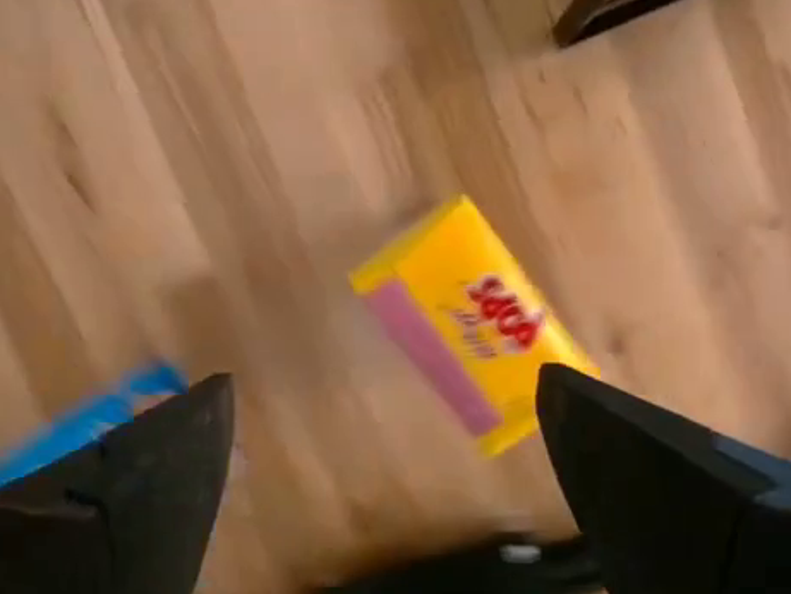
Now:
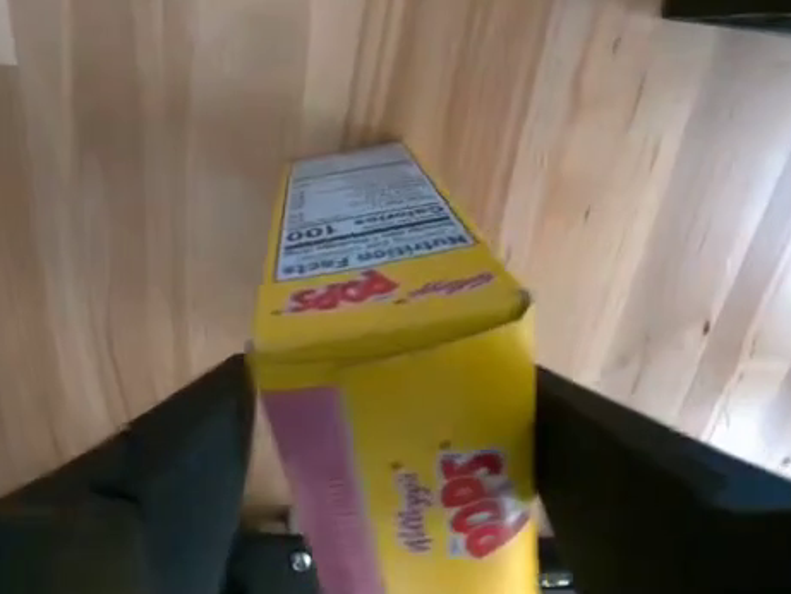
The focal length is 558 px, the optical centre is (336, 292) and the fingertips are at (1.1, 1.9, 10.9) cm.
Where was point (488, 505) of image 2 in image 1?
[511, 310]
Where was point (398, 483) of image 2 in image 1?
[453, 316]
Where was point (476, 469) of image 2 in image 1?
[488, 289]
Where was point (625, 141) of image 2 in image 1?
[591, 127]
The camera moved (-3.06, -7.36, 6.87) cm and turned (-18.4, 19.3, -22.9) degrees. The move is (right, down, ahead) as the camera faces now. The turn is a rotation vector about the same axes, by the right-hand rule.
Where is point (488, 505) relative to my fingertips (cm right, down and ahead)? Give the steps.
Match in image 1: (511, 310)
Lens distortion: small
Corrected for the turn = (511, 310) rotated by (18.4, -19.3, 22.9) degrees = (338, 162)
Shift in y = 162 - 505 = -343 px
Pixels from centre = 162 - 292 = -130 px
Depth = (focal length * move down - pixels from centre * move ahead) / shift = (558 * (-7.36) - (-130) * 6.87) / (-343) = (-4106.88 - (-893.1)) / (-343) = -3213.78 / (-343) = 9.4 cm
Right of the camera = (x - centre x) * depth / focal length = (488 - 336) * 9.4 / 558 = 2.6 cm
Down from the camera = (y - centre y) * depth / focal length = (505 - 292) * 9.4 / 558 = 3.6 cm
Offset = (right, down, depth) - fingertips = (2.6, 3.6, 9.4) - (1.1, 1.9, 10.9) = (1.5, 1.7, -1.5) cm
Between the fingers? maybe
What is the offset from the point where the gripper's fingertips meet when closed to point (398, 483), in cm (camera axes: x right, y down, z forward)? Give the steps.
Match in image 1: (453, 316)
Lens distortion: small
Corrected for the turn = (453, 316) rotated by (18.4, -19.3, 22.9) degrees = (285, 144)
Shift in y = 144 - 483 = -339 px
Pixels from centre = 144 - 292 = -148 px
Depth = (focal length * move down - pixels from centre * move ahead) / shift = (558 * (-7.36) - (-148) * 6.87) / (-339) = (-4106.88 - (-1016.76)) / (-339) = -3090.12 / (-339) = 9.1 cm
Right of the camera = (x - centre x) * depth / focal length = (398 - 336) * 9.1 / 558 = 1.0 cm
Down from the camera = (y - centre y) * depth / focal length = (483 - 292) * 9.1 / 558 = 3.1 cm
Offset = (right, down, depth) - fingertips = (1.0, 3.1, 9.1) - (1.1, 1.9, 10.9) = (-0.1, 1.2, -1.8) cm
Between the fingers? yes
